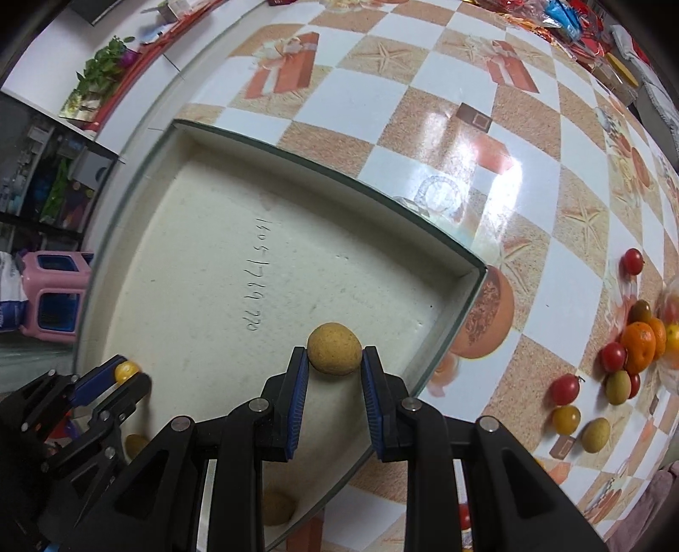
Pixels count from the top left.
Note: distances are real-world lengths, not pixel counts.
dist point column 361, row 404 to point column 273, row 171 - 139 millimetres
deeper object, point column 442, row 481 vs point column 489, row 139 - point column 489, row 139
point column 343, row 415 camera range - 130 millimetres
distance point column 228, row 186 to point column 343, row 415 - 153 millimetres
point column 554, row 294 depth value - 117 millimetres
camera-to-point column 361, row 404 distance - 130 millimetres
